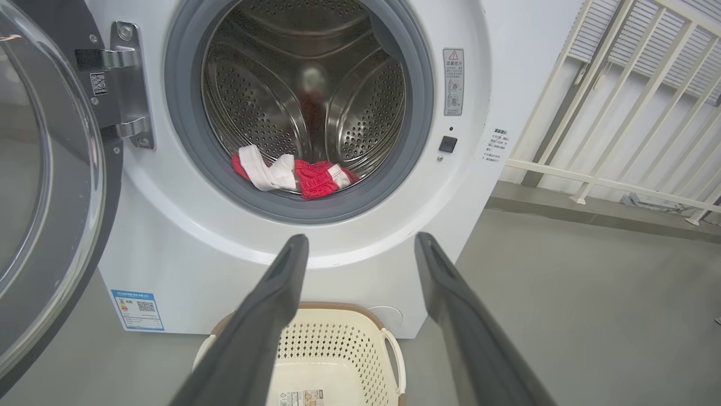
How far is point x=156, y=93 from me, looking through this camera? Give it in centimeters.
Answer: 32 centimeters
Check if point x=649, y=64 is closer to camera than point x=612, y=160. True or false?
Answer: true
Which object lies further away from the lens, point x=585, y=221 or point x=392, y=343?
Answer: point x=585, y=221
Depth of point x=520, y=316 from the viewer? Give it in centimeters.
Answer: 79 centimeters
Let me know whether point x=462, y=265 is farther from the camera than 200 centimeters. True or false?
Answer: false
